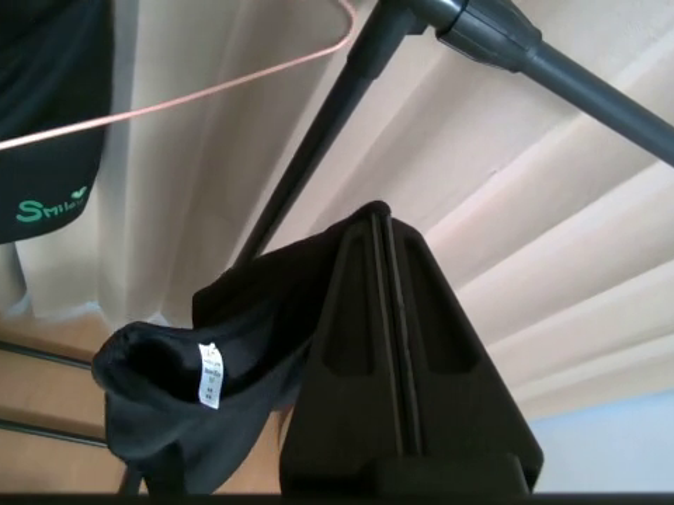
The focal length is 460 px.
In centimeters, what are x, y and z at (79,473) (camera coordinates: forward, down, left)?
(105.4, 50.7, 58.8)

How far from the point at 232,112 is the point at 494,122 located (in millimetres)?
348

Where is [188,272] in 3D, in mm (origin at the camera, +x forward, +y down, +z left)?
(984, 44, 312)

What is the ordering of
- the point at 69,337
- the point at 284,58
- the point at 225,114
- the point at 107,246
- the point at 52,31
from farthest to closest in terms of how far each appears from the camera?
the point at 69,337 → the point at 107,246 → the point at 225,114 → the point at 284,58 → the point at 52,31

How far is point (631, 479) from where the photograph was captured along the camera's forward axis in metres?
1.016

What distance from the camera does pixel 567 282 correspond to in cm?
75.9

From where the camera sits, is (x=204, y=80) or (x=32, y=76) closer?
(x=32, y=76)

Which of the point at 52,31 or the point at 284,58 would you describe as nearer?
the point at 52,31

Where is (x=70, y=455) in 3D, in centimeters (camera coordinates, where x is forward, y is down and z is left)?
(106.4, 46.9, 61.3)

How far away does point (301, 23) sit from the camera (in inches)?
19.08

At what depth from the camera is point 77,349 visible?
1.171 m

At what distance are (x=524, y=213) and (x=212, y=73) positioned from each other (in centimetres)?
46.5

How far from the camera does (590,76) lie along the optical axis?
0.835 feet

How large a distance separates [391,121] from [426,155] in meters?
0.066

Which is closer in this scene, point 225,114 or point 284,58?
point 284,58

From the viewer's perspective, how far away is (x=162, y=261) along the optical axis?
970 mm

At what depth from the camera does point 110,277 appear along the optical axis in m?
0.981

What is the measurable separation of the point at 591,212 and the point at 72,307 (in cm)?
118.8

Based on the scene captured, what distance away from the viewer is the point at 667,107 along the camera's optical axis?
48.2 centimetres

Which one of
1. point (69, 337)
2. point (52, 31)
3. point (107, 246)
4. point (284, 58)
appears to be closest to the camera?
point (52, 31)

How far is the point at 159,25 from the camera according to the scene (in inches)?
18.61

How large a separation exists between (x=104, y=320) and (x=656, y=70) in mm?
1267

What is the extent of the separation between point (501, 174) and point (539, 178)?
0.186 feet
